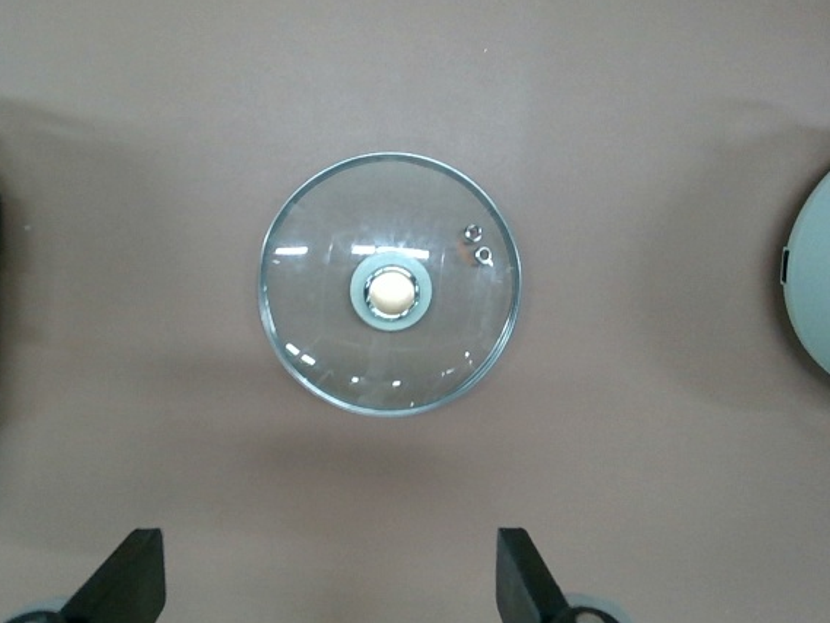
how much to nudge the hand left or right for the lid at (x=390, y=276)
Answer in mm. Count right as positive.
30
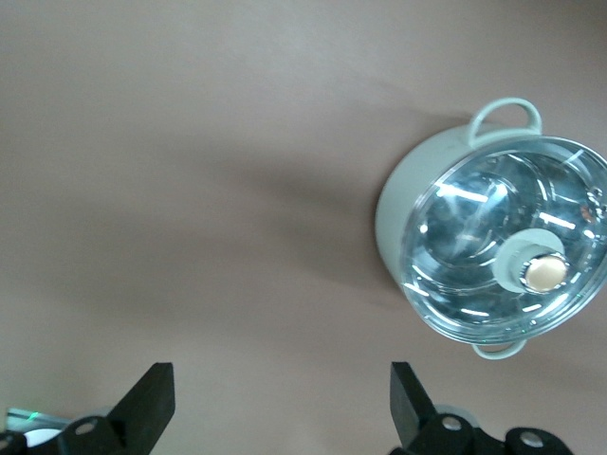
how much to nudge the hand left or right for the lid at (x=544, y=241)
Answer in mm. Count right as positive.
237
